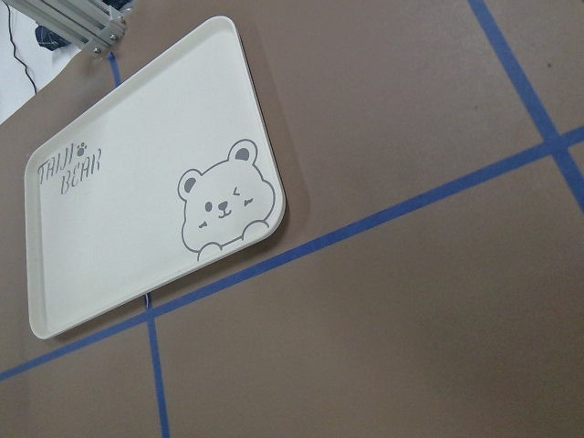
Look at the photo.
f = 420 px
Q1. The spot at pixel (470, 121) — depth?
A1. 317 mm

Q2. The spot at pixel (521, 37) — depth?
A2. 311 mm

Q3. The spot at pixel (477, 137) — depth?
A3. 313 mm

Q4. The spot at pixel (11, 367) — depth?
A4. 542 mm

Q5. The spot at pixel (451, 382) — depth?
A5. 289 mm

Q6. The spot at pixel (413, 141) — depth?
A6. 336 mm

